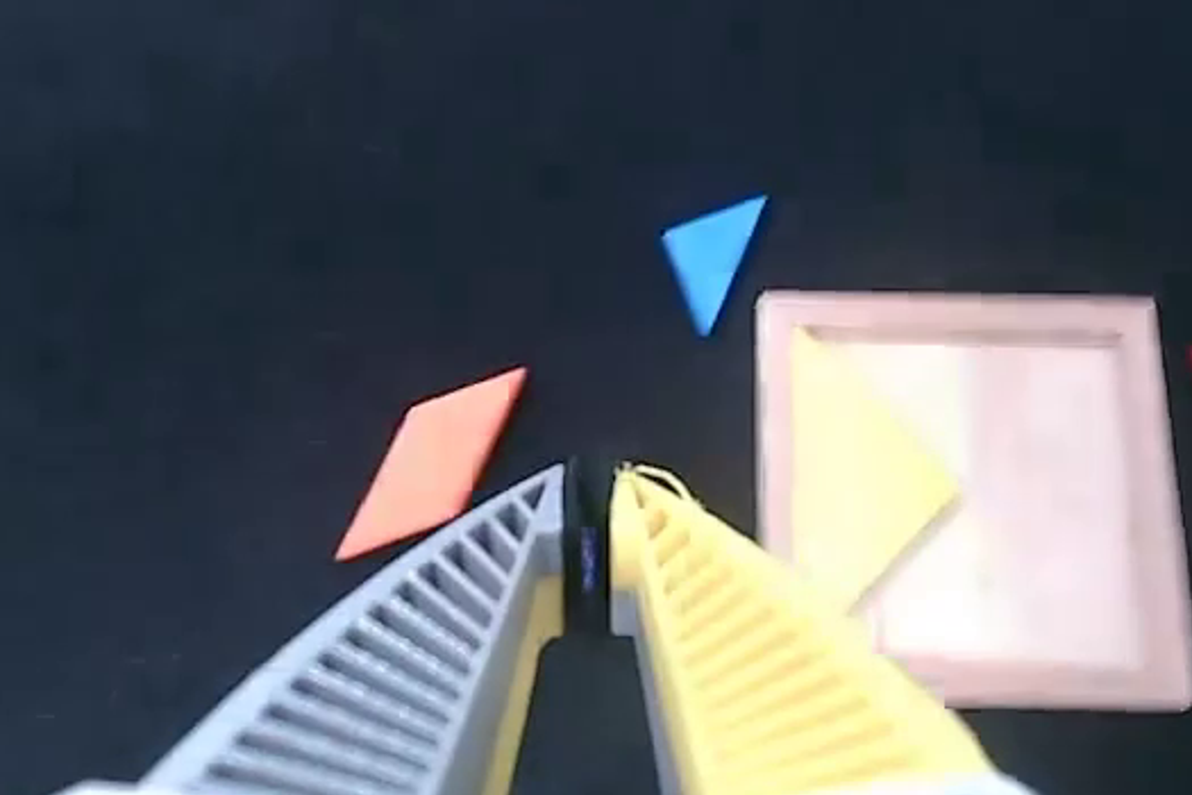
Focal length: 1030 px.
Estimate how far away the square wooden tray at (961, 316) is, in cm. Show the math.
Real span ≈ 12.0 cm
Edges: (978, 296), (978, 705)
Span in pixels = 705 - 296 = 409 px
Distance = focal length × real span / span in pixels = 1030 × 12.0 / 409 = 30.2 cm
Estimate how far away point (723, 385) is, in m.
0.319
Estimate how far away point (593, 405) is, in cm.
31.8
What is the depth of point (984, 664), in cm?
30.0
